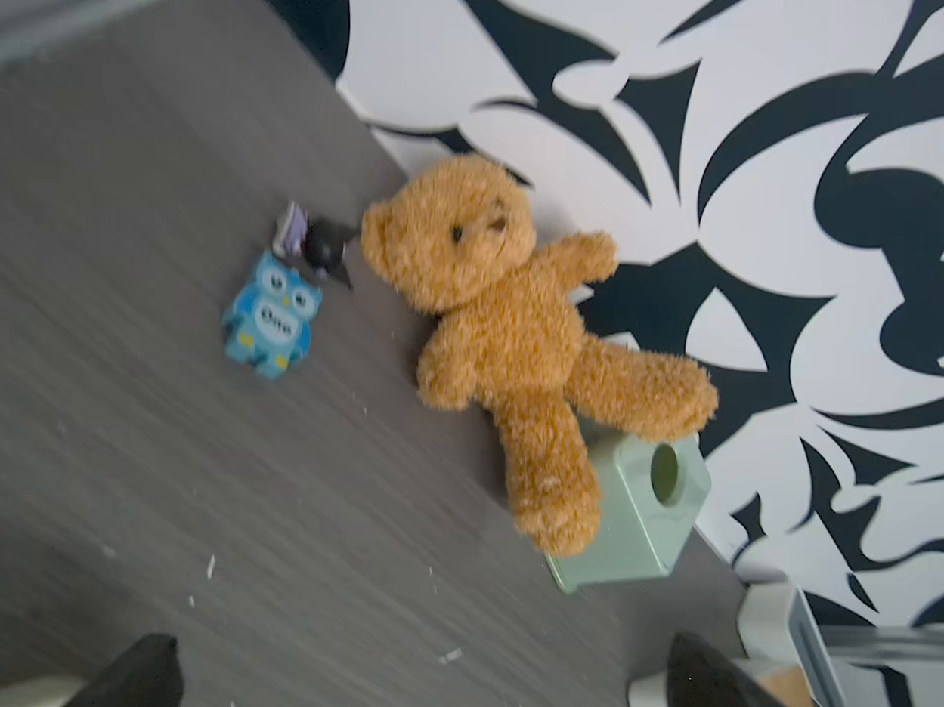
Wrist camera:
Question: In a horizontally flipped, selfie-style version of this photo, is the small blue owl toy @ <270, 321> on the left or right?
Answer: right

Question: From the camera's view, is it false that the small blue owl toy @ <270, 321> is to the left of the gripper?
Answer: no

